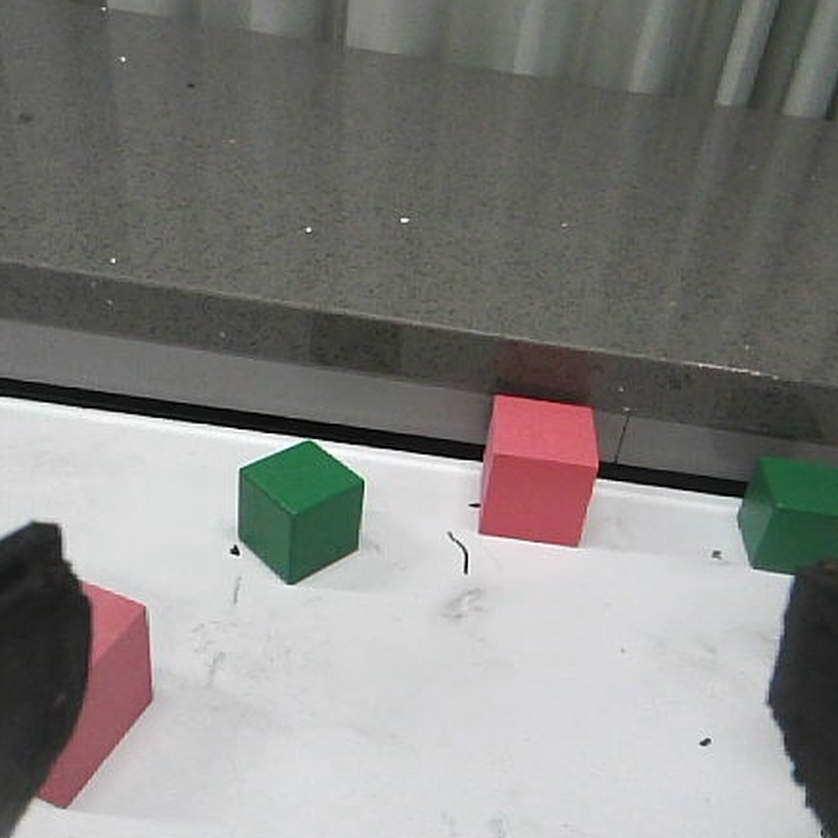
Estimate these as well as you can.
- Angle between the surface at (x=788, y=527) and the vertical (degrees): 0 deg
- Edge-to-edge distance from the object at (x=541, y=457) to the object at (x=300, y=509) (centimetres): 7 cm
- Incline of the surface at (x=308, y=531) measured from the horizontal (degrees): 89 deg
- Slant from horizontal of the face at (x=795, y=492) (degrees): 2 deg
